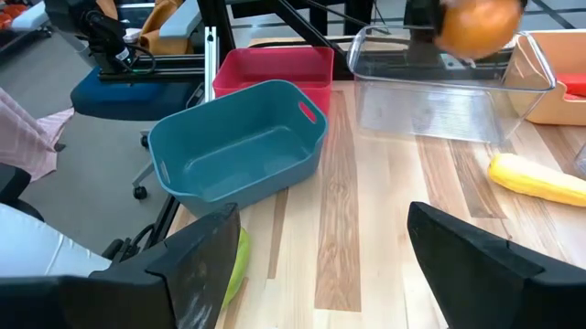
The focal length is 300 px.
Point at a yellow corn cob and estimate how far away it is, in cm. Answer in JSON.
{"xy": [524, 176], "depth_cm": 34.2}
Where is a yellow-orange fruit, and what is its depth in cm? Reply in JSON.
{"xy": [481, 21], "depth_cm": 22.5}
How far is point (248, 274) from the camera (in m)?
0.323
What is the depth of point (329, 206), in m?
0.375
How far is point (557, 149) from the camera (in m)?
0.406
